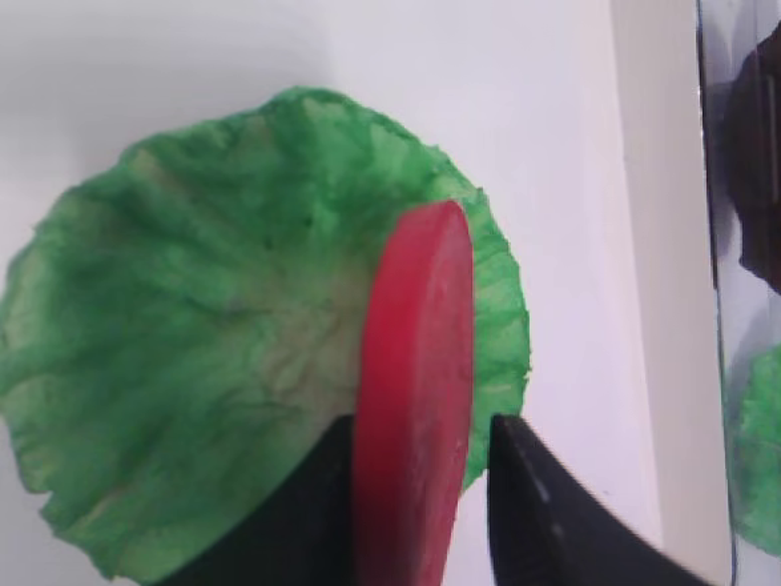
Prompt: Tool tip moves 1 cm along its heading. Still short of the ruffled green lettuce leaf at pixel [200, 360] afterwards? Yes or no?
Response: yes

Prompt: which direction should the robot hand go, and how much, to face the ruffled green lettuce leaf at pixel [200, 360] straight on
Report lengths in cm.
Response: left: 4.9 cm, up: 0.6 cm

Prompt: how to center the jaws on the smooth red round tomato slice at pixel [410, 428]? left or right, up or down, how much
Report lengths in cm.
Response: left: 0.4 cm, up: 2.1 cm

